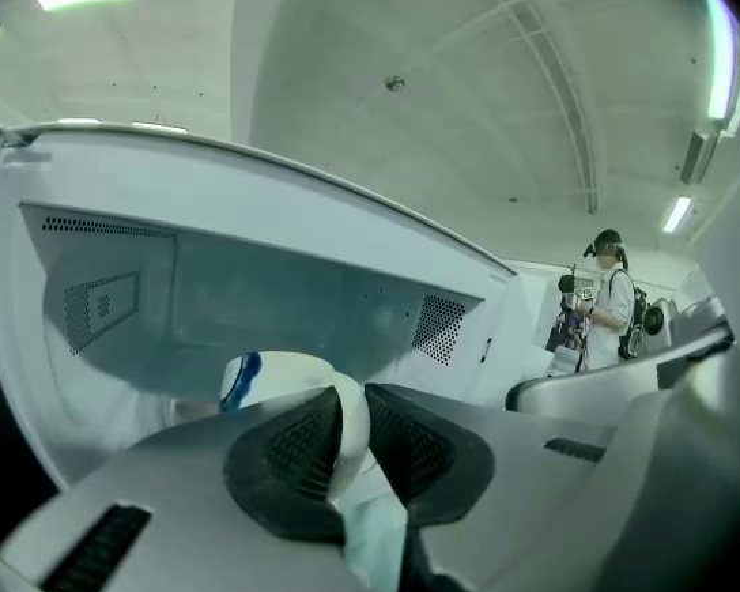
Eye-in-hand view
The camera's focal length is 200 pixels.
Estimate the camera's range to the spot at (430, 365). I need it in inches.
7.5 in
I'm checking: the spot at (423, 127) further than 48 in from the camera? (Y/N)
Y
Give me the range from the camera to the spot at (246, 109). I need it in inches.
46.7 in
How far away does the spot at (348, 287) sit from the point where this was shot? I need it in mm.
345 mm
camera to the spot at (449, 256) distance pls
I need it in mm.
119 mm
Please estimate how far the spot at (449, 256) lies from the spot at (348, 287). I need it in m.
0.241 m
